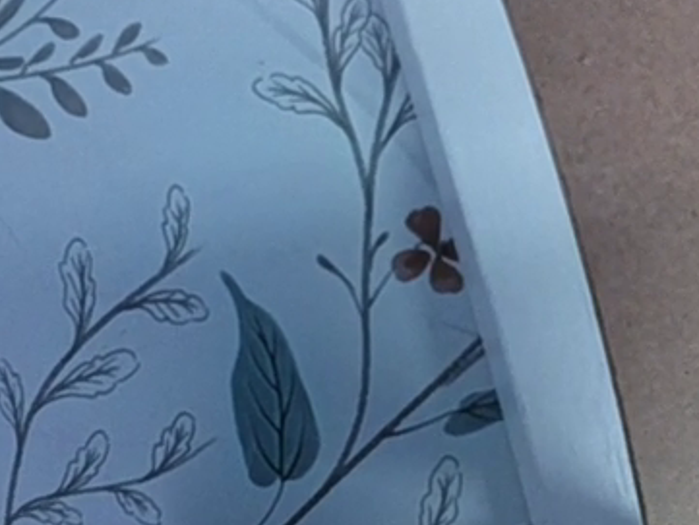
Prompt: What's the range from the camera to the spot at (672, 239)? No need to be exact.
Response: About 10cm.

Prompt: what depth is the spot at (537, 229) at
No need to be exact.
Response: About 9cm.

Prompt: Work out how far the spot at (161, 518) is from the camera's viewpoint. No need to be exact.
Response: About 11cm.

